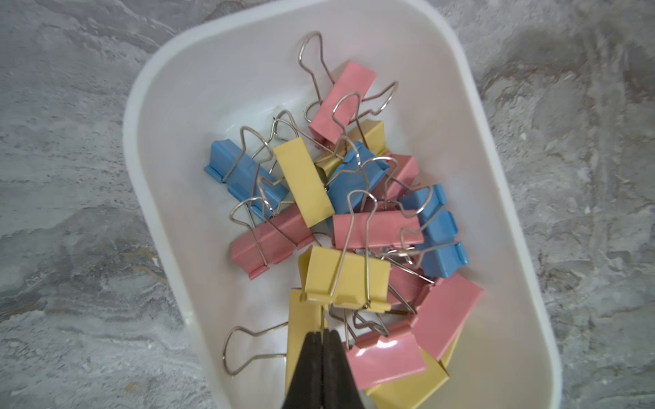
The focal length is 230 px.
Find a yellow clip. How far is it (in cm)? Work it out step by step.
Pixel: (294, 159)
Opposite edges: (287, 142), (321, 220)
Apparent size = √((321 - 287)² + (220 - 142)²) = 85 px
Physical size ≈ 4.9 cm
Distance from the camera = focal length · physical size / apparent size = 230 · 4.9 / 85 = 13.3 cm
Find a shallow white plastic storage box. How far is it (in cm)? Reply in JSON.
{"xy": [221, 78], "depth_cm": 11.5}
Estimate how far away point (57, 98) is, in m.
0.145
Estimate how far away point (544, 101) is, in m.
0.192
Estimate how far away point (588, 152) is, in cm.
19.8
